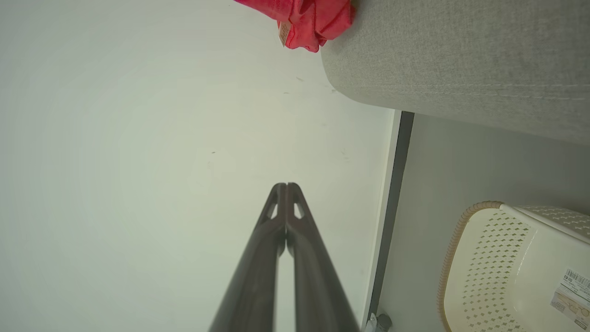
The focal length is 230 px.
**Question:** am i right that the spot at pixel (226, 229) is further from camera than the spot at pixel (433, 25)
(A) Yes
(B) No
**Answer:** A

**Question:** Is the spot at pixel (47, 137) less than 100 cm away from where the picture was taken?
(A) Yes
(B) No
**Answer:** A

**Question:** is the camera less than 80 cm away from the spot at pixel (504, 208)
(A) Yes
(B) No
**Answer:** A

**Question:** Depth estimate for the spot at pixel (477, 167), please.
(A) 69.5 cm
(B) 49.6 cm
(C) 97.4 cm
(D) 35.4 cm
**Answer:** B

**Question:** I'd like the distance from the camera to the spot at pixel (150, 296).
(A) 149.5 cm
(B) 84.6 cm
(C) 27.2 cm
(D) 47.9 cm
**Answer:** B

